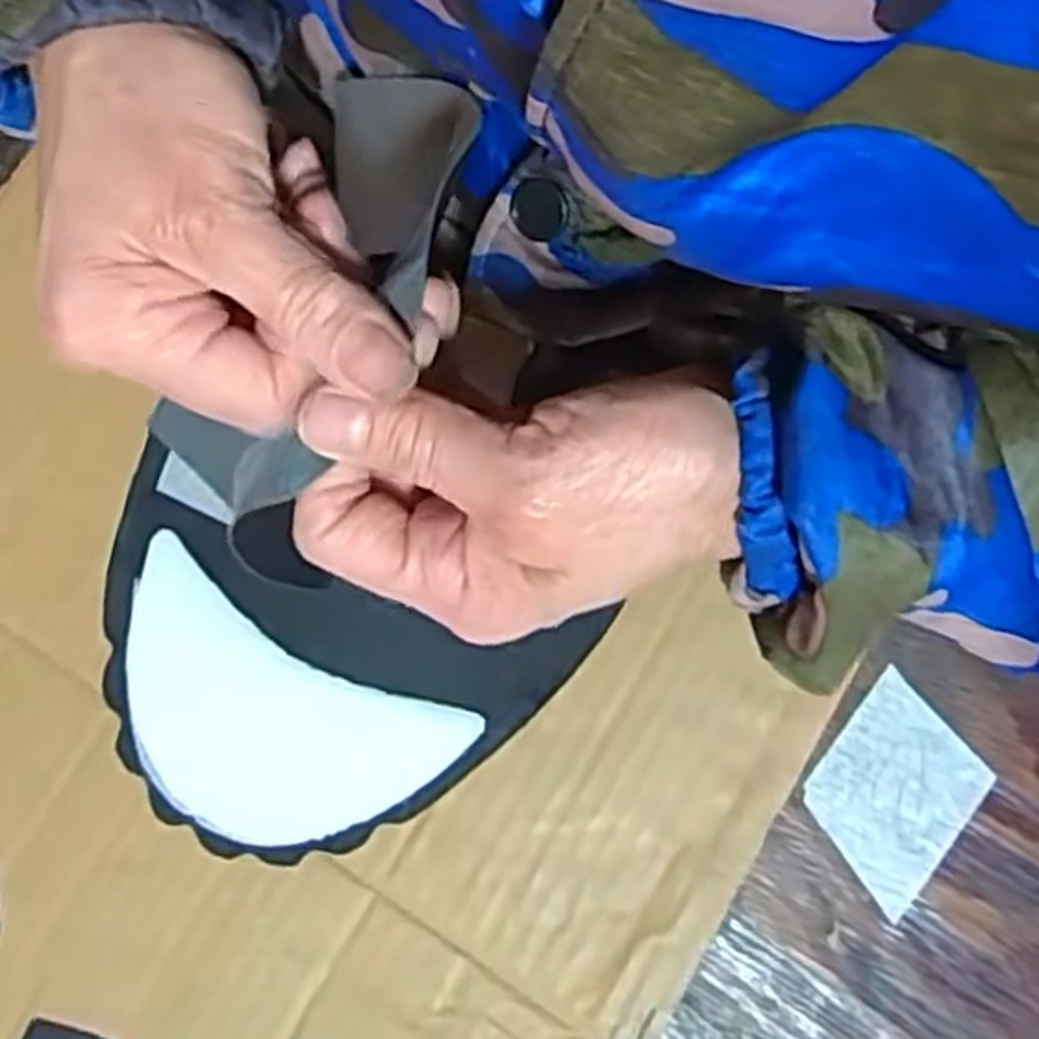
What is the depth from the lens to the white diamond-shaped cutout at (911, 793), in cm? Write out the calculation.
Edges: (888, 665), (896, 923)
Physical span across the line of sight ≈ 8.8 cm
Span in pixels = √((896 - 888)² + (923 - 665)²) = 258 px
Focal length ≈ 1100 px
Depth = focal length × physical span / span in pixels = 1100 × 8.8 / 258 = 37.5 cm
